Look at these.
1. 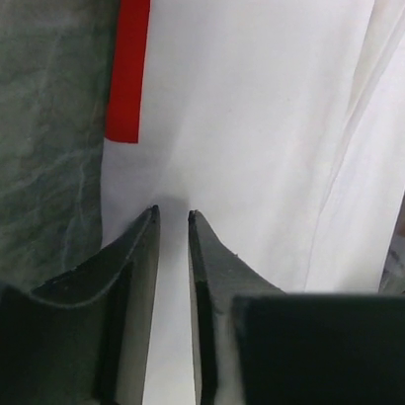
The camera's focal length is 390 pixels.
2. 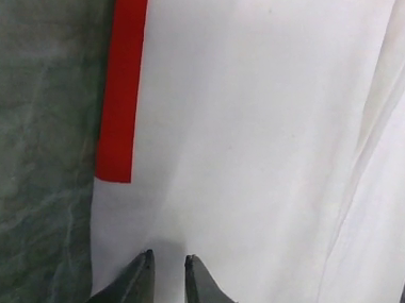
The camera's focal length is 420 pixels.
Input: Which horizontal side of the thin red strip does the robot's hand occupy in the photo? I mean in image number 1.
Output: right
